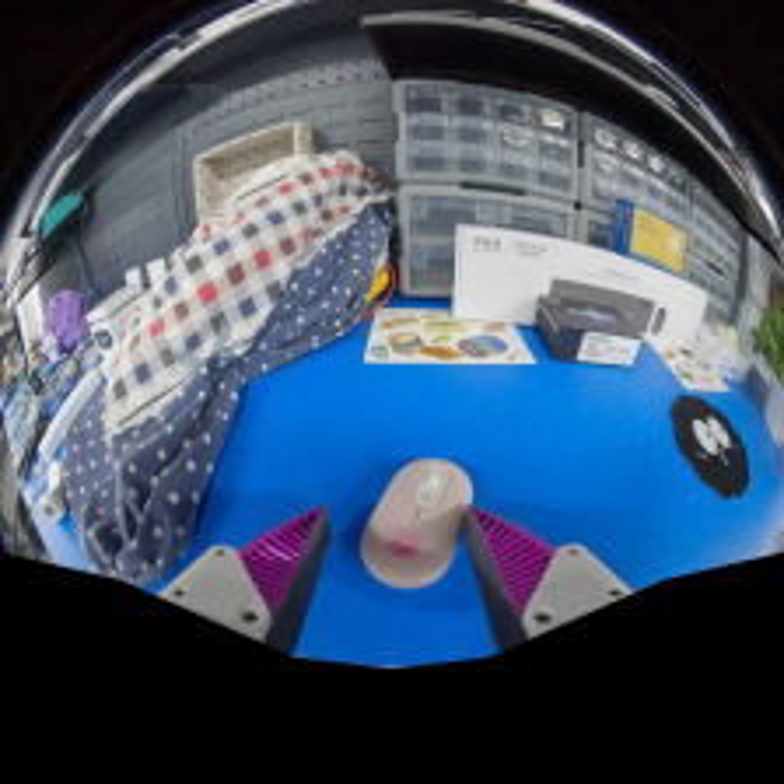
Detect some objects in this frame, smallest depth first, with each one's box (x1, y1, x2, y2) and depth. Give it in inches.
1. checkered cloth: [105, 150, 388, 438]; 10.7 in
2. small black box: [536, 298, 640, 368]; 12.9 in
3. white cardboard box: [452, 224, 707, 350]; 15.2 in
4. clear plastic drawer organizer: [399, 186, 574, 298]; 15.9 in
5. sticker sheet: [364, 308, 536, 364]; 16.3 in
6. beige woven basket: [192, 122, 315, 220]; 18.2 in

